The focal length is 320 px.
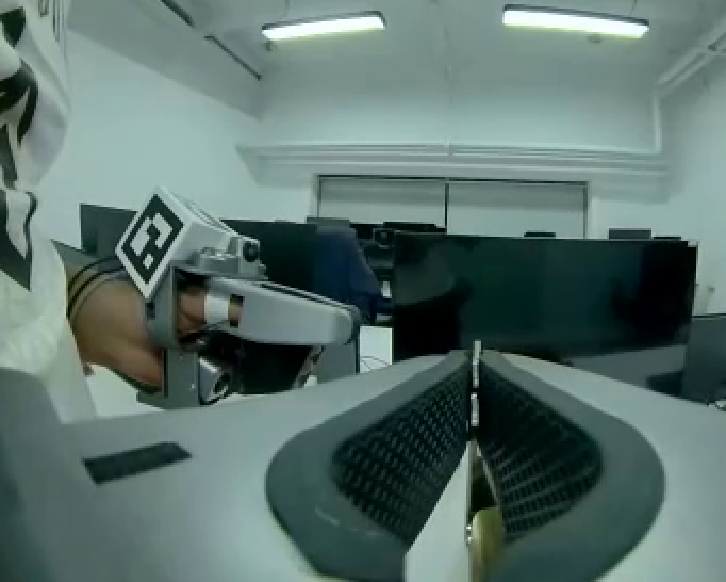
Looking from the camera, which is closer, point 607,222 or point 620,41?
point 620,41

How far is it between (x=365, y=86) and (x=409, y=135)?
0.914 meters

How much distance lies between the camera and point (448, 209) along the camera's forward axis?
12.646ft

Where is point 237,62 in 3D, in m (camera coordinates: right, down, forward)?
(-1.908, -2.850, 3.715)

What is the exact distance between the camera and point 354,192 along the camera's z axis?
4.285m

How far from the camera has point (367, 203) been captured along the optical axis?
4.249 meters

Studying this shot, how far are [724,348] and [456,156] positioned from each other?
3045 mm

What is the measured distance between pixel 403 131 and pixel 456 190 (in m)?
1.011

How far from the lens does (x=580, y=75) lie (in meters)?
2.470

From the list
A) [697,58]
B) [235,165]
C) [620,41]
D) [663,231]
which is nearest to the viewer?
[697,58]

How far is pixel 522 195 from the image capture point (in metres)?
3.452

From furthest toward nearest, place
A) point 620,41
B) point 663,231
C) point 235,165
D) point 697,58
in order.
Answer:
point 235,165
point 663,231
point 620,41
point 697,58

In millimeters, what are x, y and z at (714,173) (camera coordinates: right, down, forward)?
(3274, -892, 1698)

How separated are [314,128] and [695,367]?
4371mm

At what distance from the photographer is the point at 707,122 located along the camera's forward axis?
63.41 inches

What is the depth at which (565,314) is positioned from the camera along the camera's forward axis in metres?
0.535

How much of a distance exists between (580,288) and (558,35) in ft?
11.554

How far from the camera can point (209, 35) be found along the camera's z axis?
3.074 metres

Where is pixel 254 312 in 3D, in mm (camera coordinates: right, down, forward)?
(-74, 16, 233)

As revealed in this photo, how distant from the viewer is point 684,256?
0.425 meters

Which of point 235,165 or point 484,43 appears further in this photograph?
point 235,165

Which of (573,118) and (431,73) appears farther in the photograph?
(431,73)

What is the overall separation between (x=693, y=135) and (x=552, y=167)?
1701 mm
